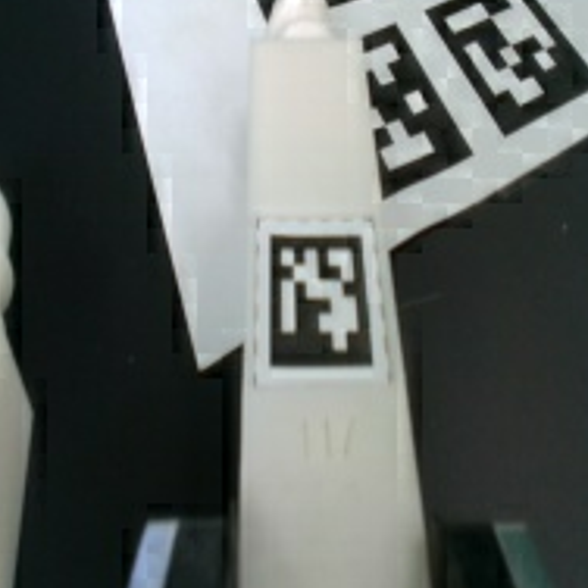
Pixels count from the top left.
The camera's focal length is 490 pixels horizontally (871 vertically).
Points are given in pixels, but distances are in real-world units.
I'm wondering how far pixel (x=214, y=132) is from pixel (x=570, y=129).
12.3 centimeters.

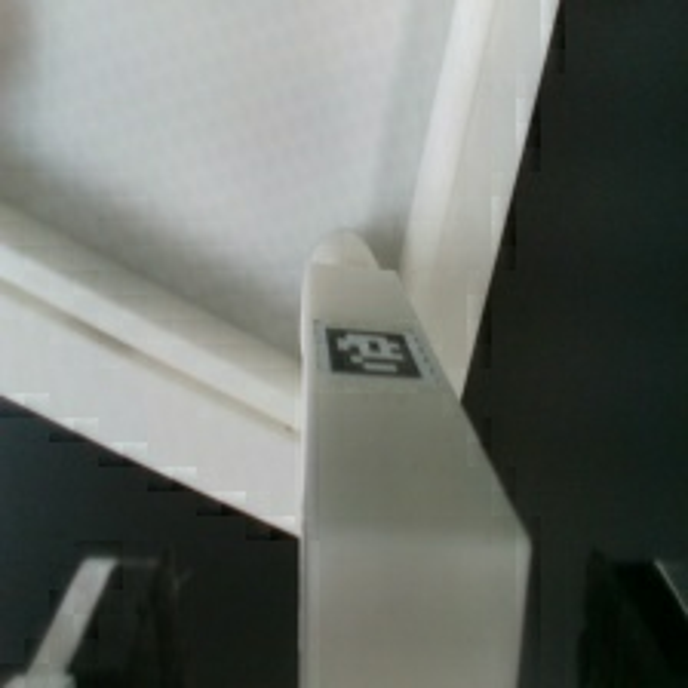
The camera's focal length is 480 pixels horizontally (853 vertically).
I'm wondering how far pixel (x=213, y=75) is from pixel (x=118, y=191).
4.4 centimeters.

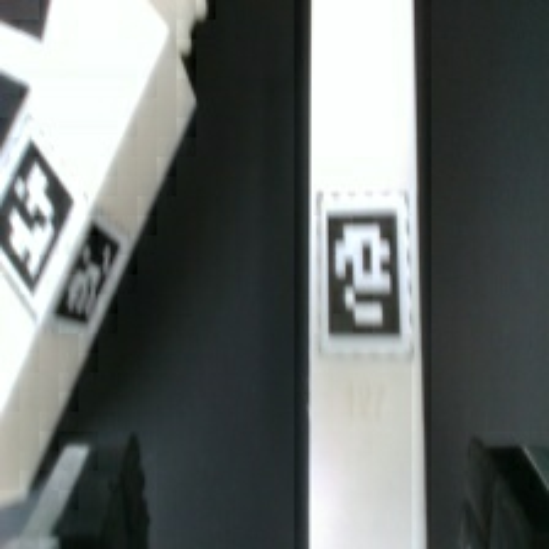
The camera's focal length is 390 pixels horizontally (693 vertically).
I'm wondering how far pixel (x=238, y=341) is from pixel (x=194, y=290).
2.0 centimeters.

